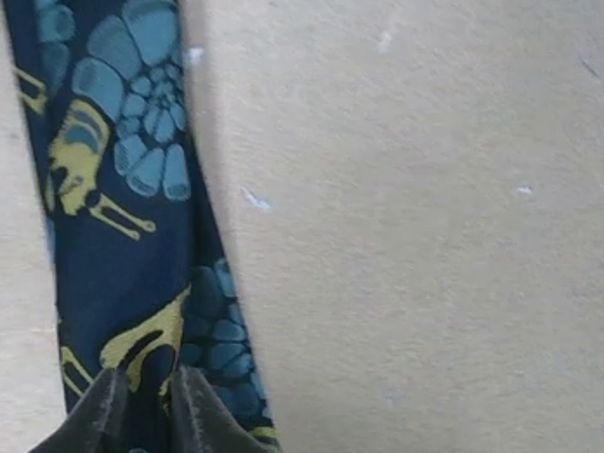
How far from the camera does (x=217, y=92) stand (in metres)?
0.179

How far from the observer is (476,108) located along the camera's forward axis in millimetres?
181

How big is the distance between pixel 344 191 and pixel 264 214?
0.019 m

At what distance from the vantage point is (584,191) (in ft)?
0.595

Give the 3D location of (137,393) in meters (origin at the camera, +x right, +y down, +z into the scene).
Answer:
(-0.037, 0.038, 0.165)

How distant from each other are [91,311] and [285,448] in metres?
0.056

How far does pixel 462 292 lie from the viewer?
18.0 cm

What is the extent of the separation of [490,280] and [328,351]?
39 millimetres

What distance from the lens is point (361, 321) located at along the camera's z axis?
17.9 centimetres

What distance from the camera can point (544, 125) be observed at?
0.595ft

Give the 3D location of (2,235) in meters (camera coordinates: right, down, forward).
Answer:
(-0.073, 0.002, 0.176)

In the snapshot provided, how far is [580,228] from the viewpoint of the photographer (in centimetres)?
18.1

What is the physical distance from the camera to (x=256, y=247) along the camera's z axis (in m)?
0.178

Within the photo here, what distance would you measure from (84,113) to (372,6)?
0.069m
